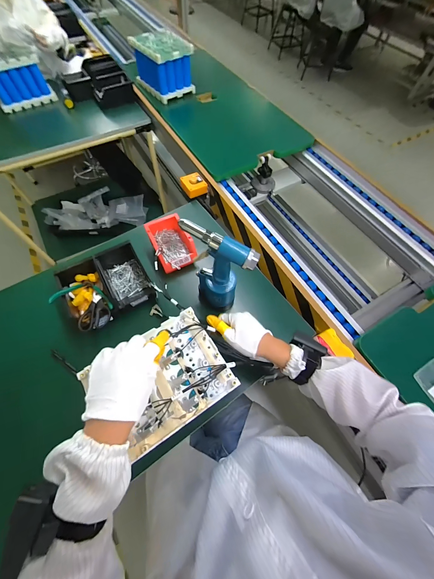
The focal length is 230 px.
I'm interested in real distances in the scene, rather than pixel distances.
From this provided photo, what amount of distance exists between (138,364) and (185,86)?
4.476 ft

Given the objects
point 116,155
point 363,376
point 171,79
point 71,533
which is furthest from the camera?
point 116,155

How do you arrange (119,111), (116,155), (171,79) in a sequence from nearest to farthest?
(171,79)
(119,111)
(116,155)

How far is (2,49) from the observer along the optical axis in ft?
3.195

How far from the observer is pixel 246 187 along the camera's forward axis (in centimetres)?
105.4

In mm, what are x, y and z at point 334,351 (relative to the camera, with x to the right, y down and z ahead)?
(287, 153, 555)

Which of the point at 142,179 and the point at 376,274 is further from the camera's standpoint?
the point at 142,179

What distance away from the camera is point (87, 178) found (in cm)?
208.3

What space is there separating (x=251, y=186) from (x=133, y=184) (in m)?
1.182

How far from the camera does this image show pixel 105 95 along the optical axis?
113.1 centimetres

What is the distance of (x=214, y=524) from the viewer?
1.070 feet

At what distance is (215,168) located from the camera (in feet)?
4.409

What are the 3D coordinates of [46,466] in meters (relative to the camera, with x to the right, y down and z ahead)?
(-0.201, 0.208, 0.267)

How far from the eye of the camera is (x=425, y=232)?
820 millimetres

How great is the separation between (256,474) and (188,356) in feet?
0.696

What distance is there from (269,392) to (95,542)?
1280 millimetres

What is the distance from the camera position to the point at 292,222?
1.410 meters

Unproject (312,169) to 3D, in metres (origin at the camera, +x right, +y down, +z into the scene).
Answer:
(0.440, -0.553, 1.042)

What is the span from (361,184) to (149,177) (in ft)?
5.651

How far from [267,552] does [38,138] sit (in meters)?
1.687

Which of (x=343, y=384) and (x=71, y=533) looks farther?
(x=343, y=384)

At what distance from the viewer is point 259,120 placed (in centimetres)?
129.2

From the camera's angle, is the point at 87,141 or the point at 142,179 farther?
the point at 142,179
